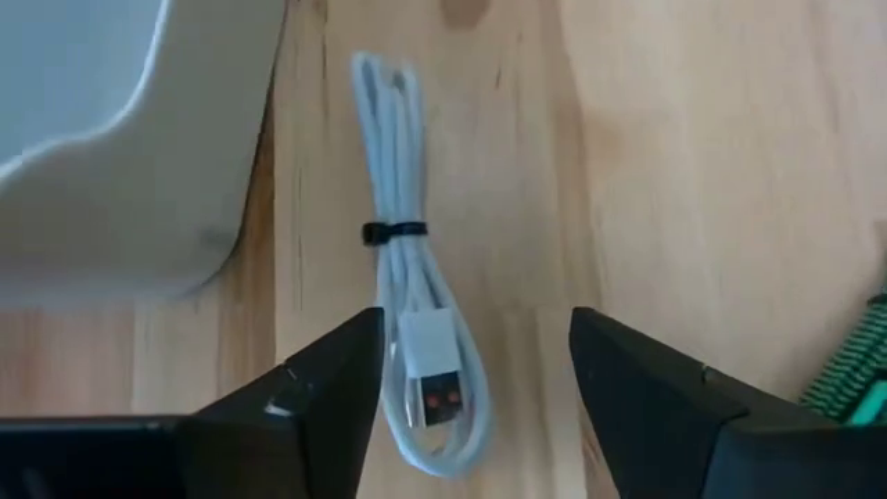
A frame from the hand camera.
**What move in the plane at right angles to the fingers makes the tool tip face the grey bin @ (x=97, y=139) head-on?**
2.7 in left; 1.9 in up.

